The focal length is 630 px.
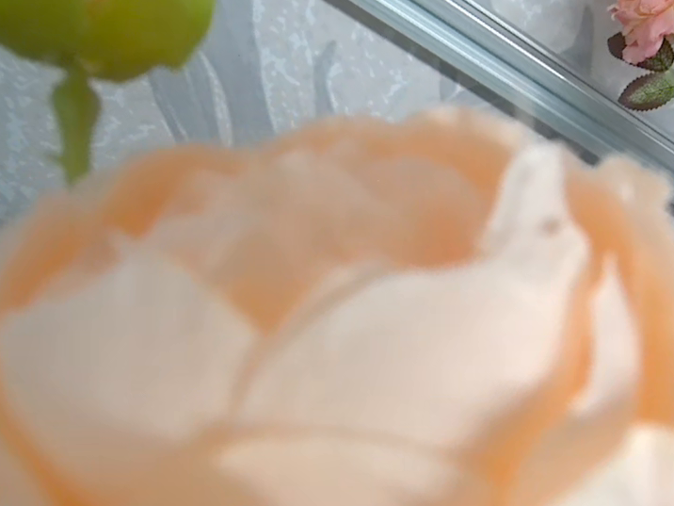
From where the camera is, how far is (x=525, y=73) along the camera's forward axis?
381 mm

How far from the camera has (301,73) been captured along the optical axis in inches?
16.76

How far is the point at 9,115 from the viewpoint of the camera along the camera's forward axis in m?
0.450

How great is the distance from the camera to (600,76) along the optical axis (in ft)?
1.375

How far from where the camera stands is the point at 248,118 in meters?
0.447

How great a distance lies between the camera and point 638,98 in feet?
1.115

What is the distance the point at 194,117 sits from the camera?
44.8 cm

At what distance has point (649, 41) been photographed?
12.35 inches

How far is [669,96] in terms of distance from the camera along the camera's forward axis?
1.103 feet
